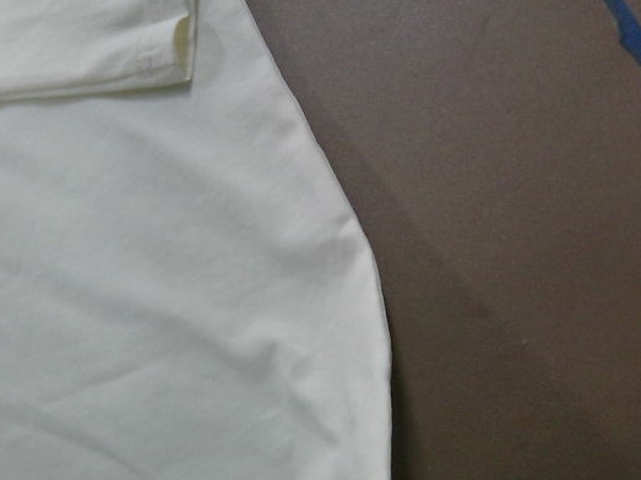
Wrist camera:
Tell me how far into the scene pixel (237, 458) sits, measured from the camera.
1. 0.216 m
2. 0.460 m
1.

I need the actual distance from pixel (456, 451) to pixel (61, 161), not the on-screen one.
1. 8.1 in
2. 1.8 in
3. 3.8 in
1.

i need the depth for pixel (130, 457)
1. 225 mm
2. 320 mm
1.

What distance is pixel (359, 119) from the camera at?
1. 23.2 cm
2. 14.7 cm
1.

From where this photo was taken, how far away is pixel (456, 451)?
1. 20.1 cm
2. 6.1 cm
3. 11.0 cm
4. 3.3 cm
1.

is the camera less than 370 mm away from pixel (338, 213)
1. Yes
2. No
1.

